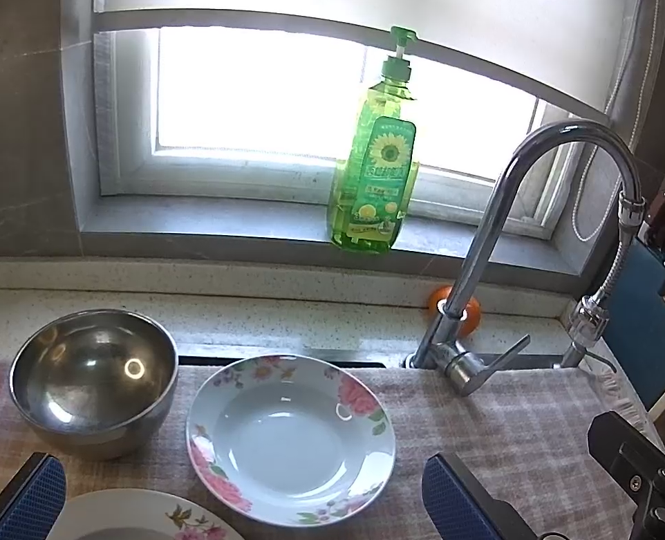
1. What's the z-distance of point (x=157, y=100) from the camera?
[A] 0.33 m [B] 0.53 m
B
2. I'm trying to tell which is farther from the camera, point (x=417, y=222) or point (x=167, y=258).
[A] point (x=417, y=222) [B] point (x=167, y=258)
A
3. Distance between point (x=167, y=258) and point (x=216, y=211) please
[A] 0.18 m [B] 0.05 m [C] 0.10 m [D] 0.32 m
C
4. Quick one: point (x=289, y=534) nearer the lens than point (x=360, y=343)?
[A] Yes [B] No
A
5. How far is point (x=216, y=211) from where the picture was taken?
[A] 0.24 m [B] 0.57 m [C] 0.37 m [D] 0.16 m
B
